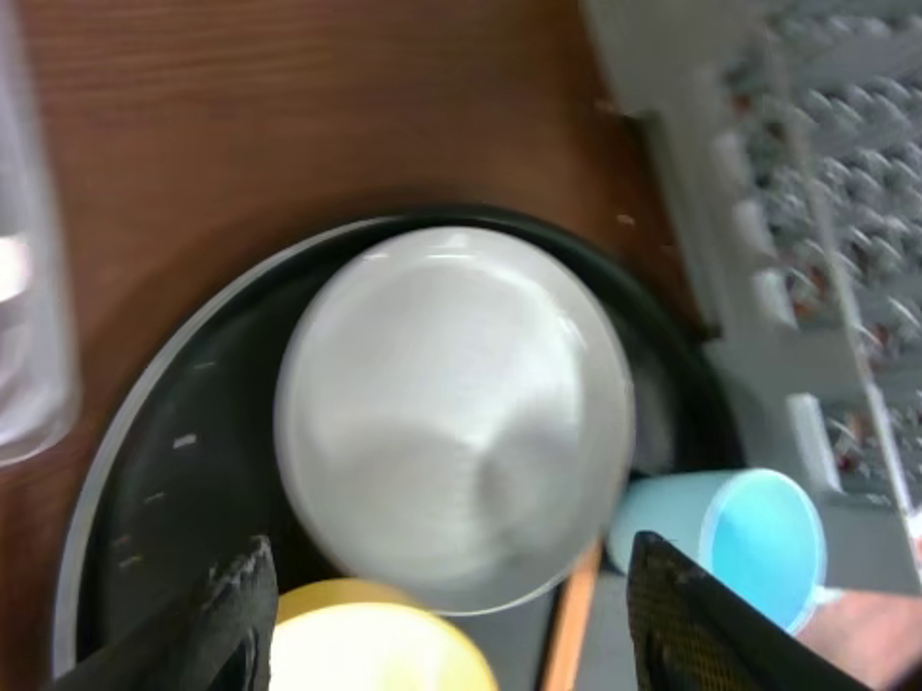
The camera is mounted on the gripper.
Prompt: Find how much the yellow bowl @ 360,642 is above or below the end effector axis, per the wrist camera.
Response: Down by 152 millimetres

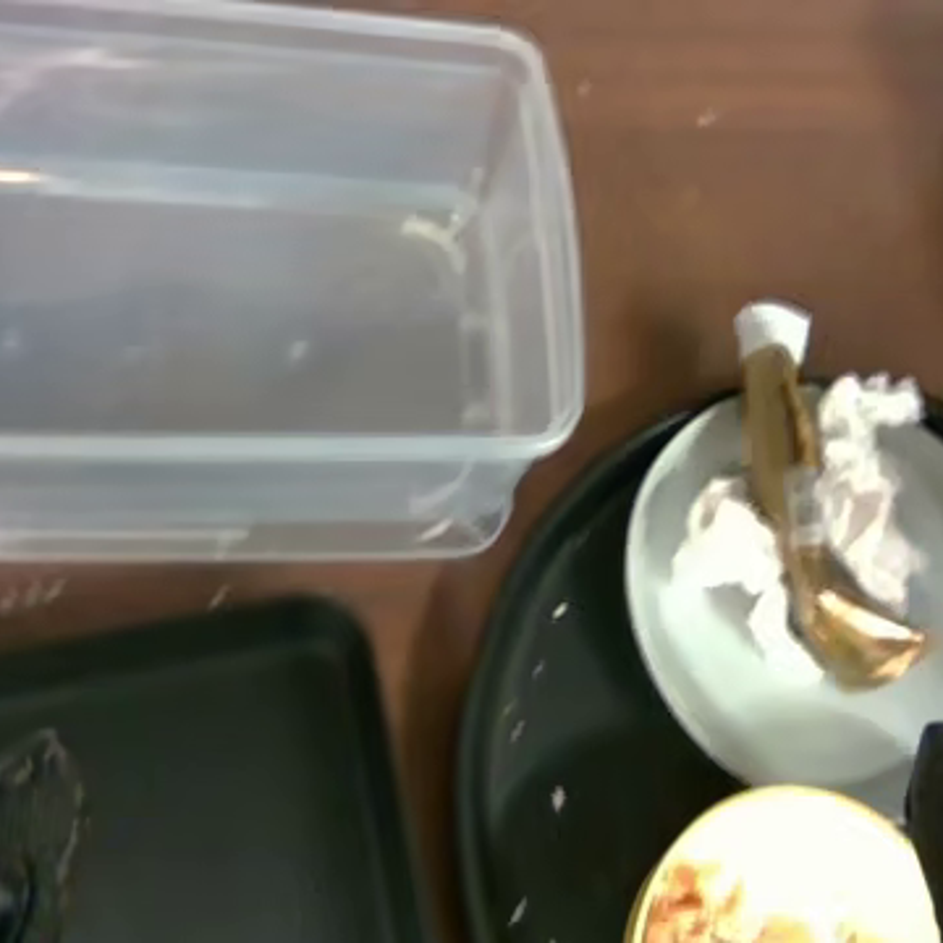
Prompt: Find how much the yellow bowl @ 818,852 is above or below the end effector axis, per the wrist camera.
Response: Down by 179 millimetres

